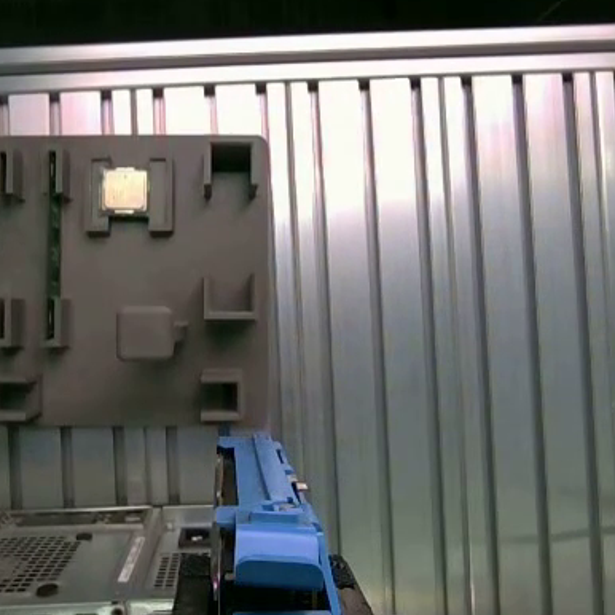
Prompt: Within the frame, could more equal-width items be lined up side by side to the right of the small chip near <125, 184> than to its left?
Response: yes

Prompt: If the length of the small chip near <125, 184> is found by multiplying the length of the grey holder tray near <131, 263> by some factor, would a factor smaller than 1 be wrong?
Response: no

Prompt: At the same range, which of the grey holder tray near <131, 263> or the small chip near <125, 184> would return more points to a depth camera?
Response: the grey holder tray

